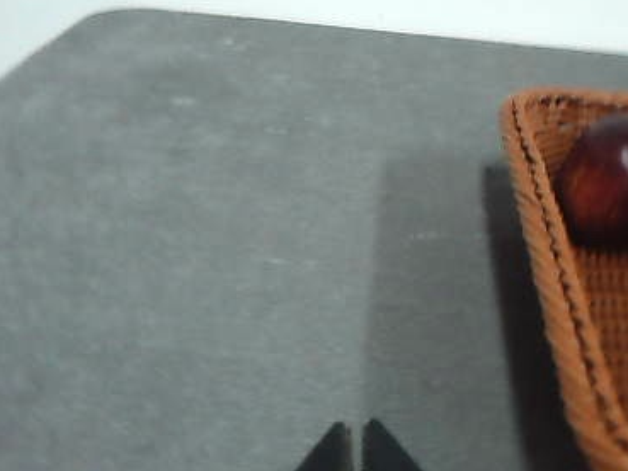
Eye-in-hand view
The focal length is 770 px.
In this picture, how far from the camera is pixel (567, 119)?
about 16.3 in

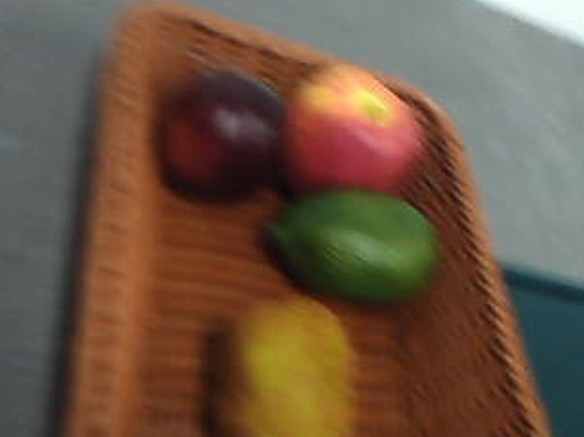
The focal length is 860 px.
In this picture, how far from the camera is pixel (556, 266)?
about 21.8 in

